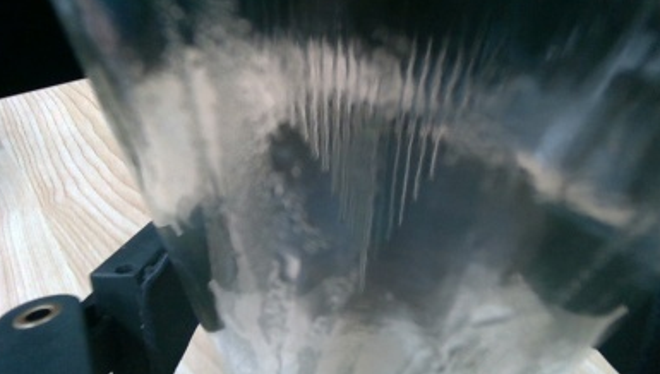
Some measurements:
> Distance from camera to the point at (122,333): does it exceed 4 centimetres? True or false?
True
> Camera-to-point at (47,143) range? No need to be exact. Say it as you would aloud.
Thirty-six centimetres
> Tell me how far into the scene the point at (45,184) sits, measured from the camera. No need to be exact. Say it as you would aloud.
Thirty-two centimetres
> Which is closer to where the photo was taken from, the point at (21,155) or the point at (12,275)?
The point at (12,275)
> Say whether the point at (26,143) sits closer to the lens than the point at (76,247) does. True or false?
False
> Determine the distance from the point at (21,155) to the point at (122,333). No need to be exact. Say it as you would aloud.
Thirty-eight centimetres
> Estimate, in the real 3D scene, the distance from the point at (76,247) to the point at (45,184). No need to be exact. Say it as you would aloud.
Nine centimetres
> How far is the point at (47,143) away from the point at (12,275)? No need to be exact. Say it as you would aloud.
Sixteen centimetres
